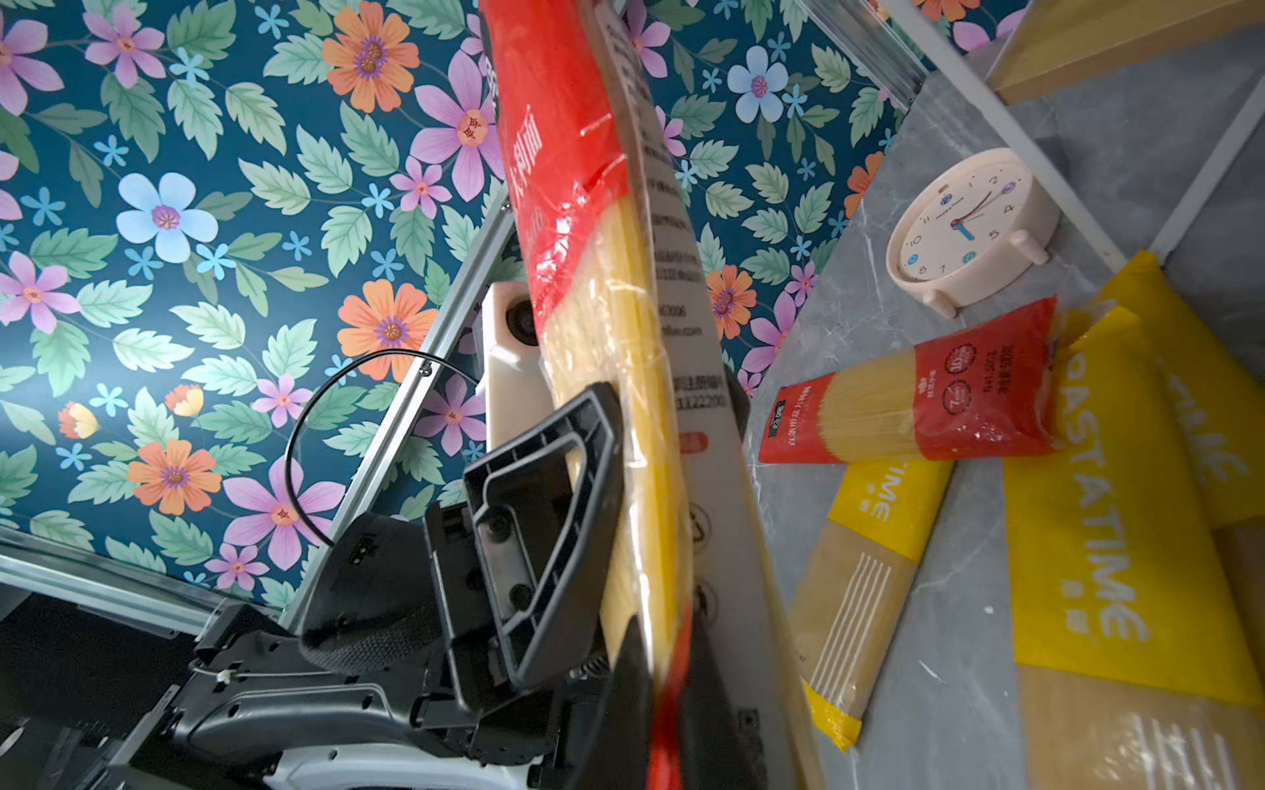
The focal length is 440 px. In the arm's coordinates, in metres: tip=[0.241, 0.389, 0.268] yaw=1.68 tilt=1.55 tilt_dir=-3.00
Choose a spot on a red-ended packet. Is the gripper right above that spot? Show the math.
Red-ended packet: pixel (951, 399)
Spot straight below the gripper: below the image
Gap right in the image ≈ 0.057 m
Gap up in the image ≈ 0.182 m
Image right, in the arm's axes = (cos(yaw), sin(yaw)) = (cos(1.68), sin(1.68)) = (-0.109, 0.994)
Image up, in the arm's axes = (-sin(yaw), cos(yaw)) = (-0.994, -0.109)
Move = gap right × image right + gap up × image up = 0.057 × (-0.109, 0.994) + 0.182 × (-0.994, -0.109) = (-0.187, 0.037) m
Target = tip + move = (0.241, 0.389) + (-0.187, 0.037) = (0.054, 0.426) m
Distance to move = √((-0.187)² + 0.037²) = 0.191 m
Lined up (within 0.02 m)? 0.191 ≥ 0.02, so no
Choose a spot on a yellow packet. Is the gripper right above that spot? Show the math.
Yellow packet: pixel (850, 602)
Spot straight below the gripper: below the image
Gap right in the image ≈ -0.086 m
Gap up in the image ≈ 0.147 m
Image right, in the arm's axes = (cos(yaw), sin(yaw)) = (cos(1.68), sin(1.68)) = (-0.109, 0.994)
Image up, in the arm's axes = (-sin(yaw), cos(yaw)) = (-0.994, -0.109)
Move = gap right × image right + gap up × image up = -0.086 × (-0.109, 0.994) + 0.147 × (-0.994, -0.109) = (-0.137, -0.102) m
Target = tip + move = (0.241, 0.389) + (-0.137, -0.102) = (0.104, 0.287) m
Distance to move = √((-0.137)² + (-0.102)²) = 0.171 m
Lined up (within 0.02 m)? 0.171 ≥ 0.02, so no
